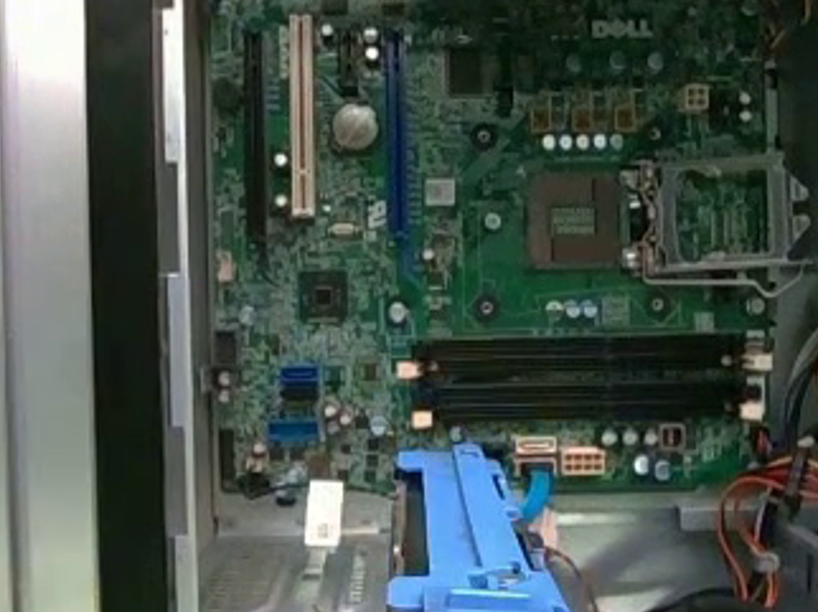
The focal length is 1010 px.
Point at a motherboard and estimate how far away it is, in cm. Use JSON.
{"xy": [504, 229], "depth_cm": 44.0}
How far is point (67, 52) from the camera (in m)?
0.456
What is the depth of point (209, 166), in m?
0.438
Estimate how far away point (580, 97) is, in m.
0.440
